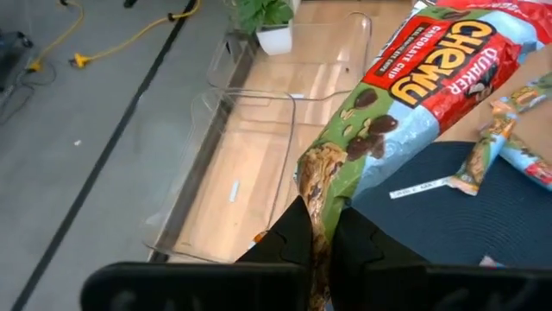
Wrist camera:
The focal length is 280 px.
**Which is nearer in depth, point column 111, row 17 or point column 277, row 173?**
Point column 277, row 173.

**For this image, determine the depth of point column 29, row 170. Roughly is fine.**
About 1.9 metres.

**Measure point column 65, row 215 to point column 133, row 165, straight line. Roughly is fine.**
About 0.5 metres.

**What's the distance to point column 216, row 23 from the camera position? Roughly is fine.**
About 2.1 metres.

